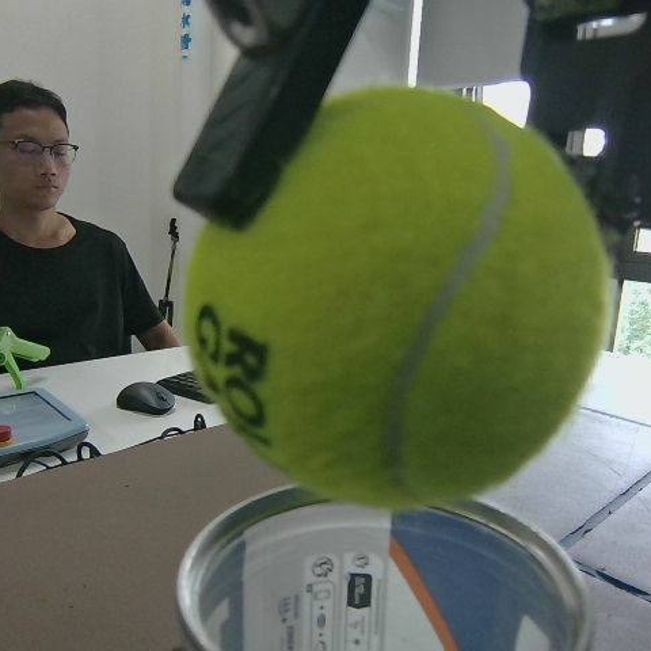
the ball @ (398, 292) grip opening (millimetres) = 64
the seated person @ (25, 273) range from camera (millimetres) = 1387
camera range to the ball @ (398, 292) (millimetres) = 82
